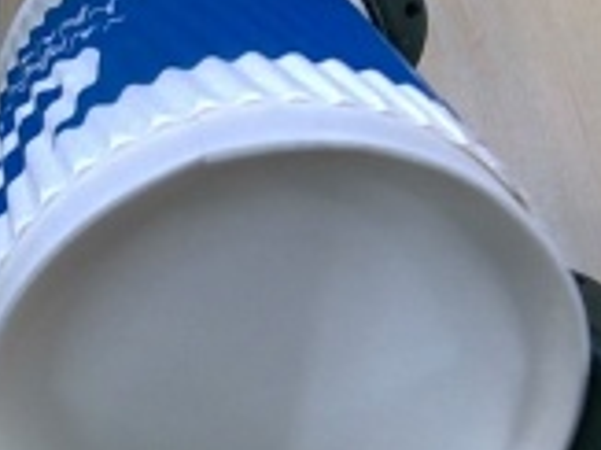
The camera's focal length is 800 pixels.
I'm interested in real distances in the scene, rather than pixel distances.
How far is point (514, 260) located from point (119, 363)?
~0.035 metres
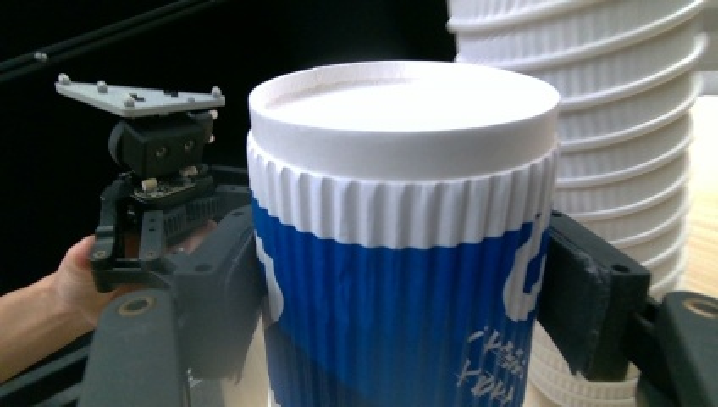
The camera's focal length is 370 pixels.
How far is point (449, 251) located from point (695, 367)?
~0.038 metres
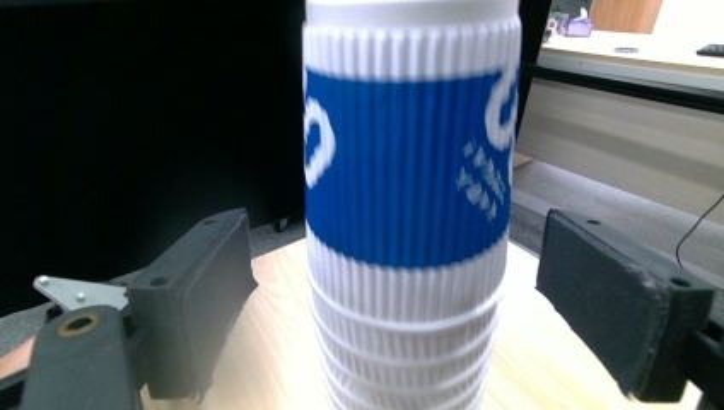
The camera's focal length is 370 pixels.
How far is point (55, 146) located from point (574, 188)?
~2.052 metres
